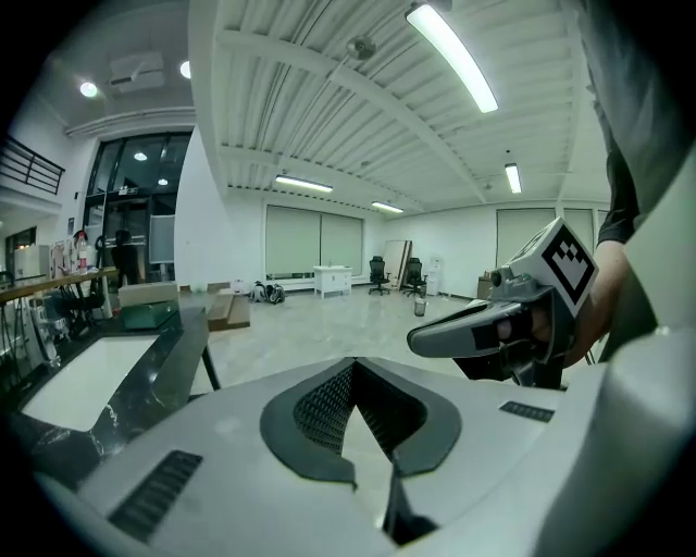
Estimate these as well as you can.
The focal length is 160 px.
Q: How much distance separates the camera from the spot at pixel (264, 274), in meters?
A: 4.3
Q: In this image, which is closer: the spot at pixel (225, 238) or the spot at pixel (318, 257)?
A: spot at pixel (225, 238)
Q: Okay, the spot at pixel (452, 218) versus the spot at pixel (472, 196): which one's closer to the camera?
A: spot at pixel (472, 196)
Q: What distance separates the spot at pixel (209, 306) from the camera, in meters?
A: 2.4
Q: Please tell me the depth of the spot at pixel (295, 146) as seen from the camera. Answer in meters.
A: 2.2
